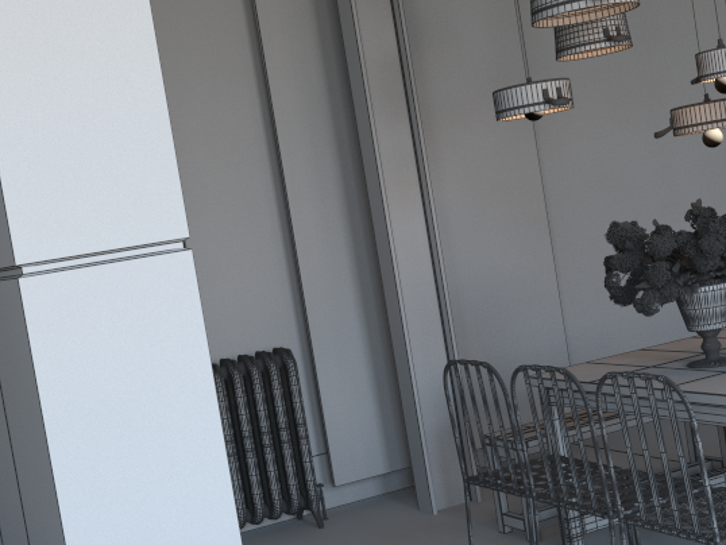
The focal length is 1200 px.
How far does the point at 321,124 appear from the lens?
660 centimetres

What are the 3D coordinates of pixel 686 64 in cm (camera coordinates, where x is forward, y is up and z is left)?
(796, 136, -211)

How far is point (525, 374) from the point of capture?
4.36 metres

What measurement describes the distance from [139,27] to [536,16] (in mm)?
2365

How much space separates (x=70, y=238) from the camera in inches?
99.9

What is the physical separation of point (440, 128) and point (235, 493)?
7.83 ft

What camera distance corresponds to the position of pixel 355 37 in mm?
6137

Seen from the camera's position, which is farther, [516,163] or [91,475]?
[516,163]

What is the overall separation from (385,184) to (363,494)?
6.01 ft

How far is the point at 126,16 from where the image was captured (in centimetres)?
261

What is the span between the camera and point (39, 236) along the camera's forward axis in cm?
251

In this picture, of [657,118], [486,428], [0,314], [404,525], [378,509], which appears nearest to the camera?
[0,314]

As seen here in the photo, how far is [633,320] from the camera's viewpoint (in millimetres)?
7710

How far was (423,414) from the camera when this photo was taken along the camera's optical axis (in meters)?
6.31

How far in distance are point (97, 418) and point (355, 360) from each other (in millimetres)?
4135

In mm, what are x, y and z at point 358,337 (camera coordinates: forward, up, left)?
(6662, -365, 28)

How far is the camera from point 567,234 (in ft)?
24.6

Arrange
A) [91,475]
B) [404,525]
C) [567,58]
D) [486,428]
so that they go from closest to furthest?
[91,475] → [567,58] → [404,525] → [486,428]

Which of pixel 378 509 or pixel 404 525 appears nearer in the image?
pixel 404 525

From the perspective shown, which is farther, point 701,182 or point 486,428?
point 701,182

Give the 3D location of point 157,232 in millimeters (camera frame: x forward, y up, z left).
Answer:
(2624, 88, 454)

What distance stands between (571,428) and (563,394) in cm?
56

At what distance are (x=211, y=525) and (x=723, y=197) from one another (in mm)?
6153
